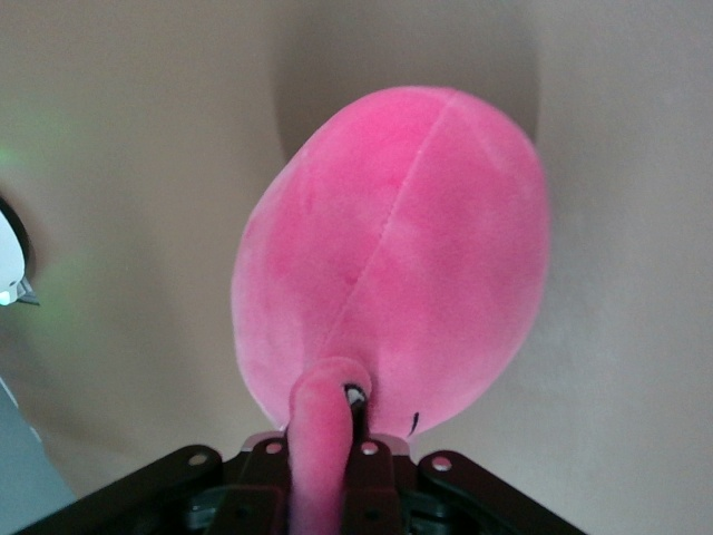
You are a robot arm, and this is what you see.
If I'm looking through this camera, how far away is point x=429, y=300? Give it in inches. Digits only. 6
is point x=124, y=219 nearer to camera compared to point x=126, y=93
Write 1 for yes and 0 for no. 0
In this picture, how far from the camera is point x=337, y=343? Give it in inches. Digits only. 6
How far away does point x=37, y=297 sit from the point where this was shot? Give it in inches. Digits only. 19
